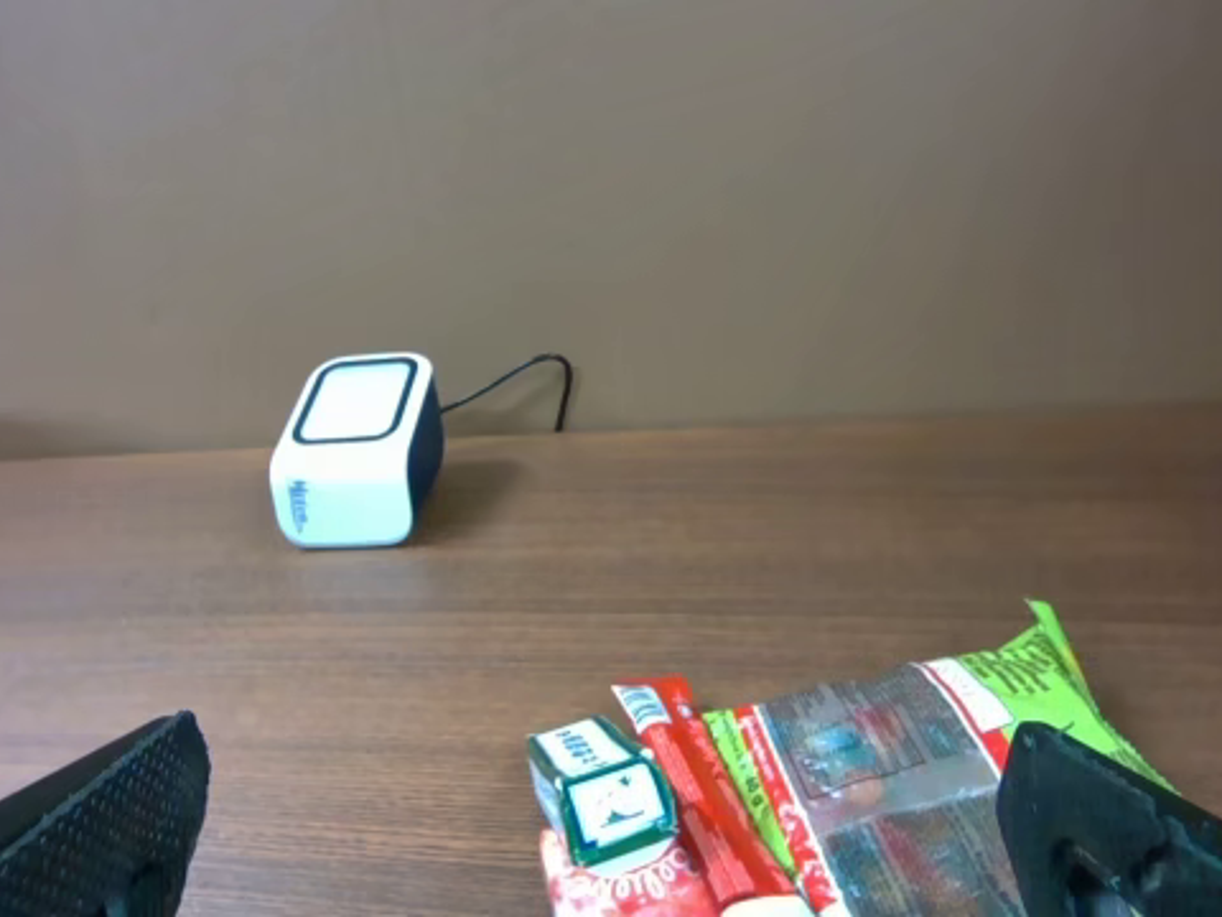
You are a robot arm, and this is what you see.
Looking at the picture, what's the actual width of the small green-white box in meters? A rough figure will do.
roughly 0.04 metres
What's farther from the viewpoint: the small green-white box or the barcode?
the barcode
